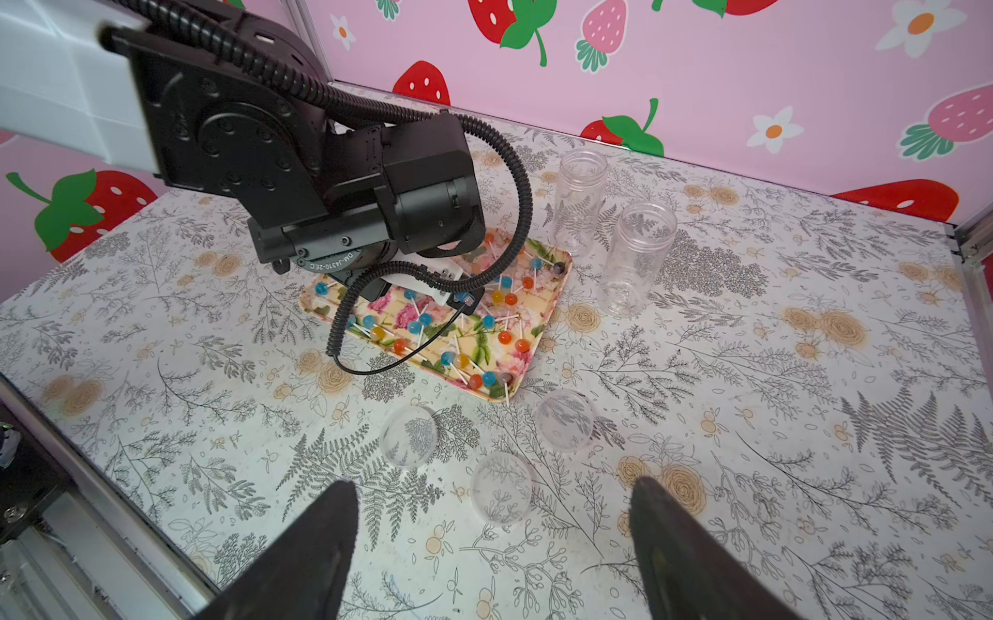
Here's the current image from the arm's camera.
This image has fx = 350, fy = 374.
[request] For a two-finger grasp, how wide is the translucent lid located at (408,437)?
Options: 391mm | 206mm | 57mm | 108mm
[reply] 57mm
[request] Between the translucent lid located at (408,437) and the floral tray located at (494,356), how far is it?
Options: 61mm | 233mm | 458mm | 119mm
[reply] 119mm
